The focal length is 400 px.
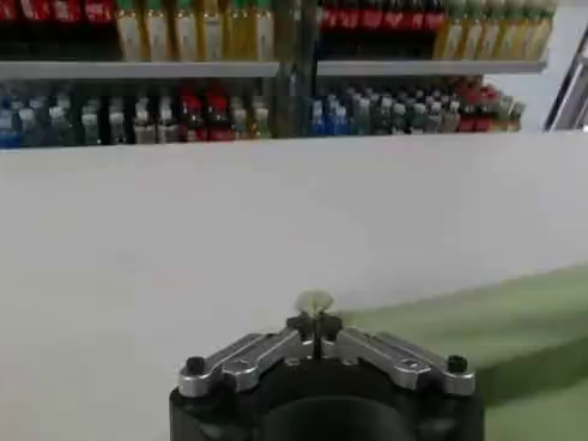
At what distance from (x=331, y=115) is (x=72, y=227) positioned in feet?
3.60

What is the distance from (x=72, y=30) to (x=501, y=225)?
1.10 meters

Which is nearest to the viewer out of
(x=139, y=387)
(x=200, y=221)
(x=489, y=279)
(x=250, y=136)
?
(x=139, y=387)

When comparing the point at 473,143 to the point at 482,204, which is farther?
the point at 473,143

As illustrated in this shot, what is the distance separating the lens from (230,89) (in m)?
1.37

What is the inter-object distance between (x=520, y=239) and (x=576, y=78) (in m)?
1.25

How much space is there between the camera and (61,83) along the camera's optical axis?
1243mm

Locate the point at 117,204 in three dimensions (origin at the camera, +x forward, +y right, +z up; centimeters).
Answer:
(38.7, -17.4, 1.6)

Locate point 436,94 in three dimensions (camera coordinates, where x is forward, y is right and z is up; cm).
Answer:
(149.2, 53.5, 47.4)

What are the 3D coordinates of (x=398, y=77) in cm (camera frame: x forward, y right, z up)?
(154.4, 40.4, 55.6)

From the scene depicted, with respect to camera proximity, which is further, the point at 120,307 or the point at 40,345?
the point at 120,307

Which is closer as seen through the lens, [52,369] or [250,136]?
[52,369]

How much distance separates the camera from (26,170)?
1.399ft

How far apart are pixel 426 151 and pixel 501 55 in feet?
3.55

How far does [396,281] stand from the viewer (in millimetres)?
326

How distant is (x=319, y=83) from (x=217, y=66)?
473mm

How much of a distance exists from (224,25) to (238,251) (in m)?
0.96

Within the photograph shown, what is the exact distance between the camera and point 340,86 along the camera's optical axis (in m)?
1.45

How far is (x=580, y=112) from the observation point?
132.9 centimetres

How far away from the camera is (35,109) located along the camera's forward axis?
42.49 inches

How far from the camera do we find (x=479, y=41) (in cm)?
132.0

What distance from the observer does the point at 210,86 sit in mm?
1321

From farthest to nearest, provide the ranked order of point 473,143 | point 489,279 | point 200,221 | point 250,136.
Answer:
point 250,136 > point 473,143 > point 200,221 > point 489,279
